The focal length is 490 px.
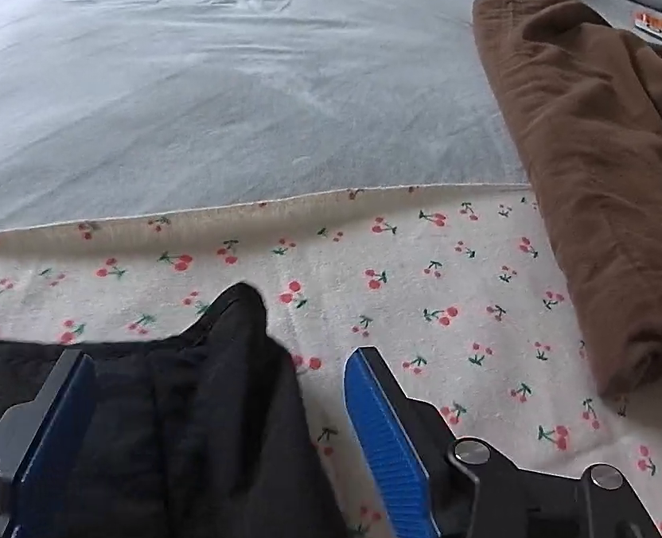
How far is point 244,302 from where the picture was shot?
224mm

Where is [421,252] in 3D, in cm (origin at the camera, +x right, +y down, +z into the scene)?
(5.2, -0.9, 27.9)

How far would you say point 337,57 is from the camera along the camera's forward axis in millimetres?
461

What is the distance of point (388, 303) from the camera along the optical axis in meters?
0.25

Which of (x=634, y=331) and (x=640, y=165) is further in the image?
(x=640, y=165)

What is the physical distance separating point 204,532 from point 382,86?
1.267ft

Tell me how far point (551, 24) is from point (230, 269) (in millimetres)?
498

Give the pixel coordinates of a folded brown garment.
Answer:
(659, 181)

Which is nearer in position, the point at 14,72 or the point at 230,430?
the point at 230,430

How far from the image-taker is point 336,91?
406mm

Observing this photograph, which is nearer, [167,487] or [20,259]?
[167,487]

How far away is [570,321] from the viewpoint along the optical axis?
25.9 centimetres

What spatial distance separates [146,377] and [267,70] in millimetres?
327

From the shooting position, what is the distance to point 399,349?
0.23 metres

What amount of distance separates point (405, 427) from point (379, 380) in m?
0.02

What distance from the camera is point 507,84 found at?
16.02 inches

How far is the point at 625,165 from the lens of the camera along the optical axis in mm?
297

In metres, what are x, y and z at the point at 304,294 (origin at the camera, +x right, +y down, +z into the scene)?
(-0.013, 0.013, 0.246)
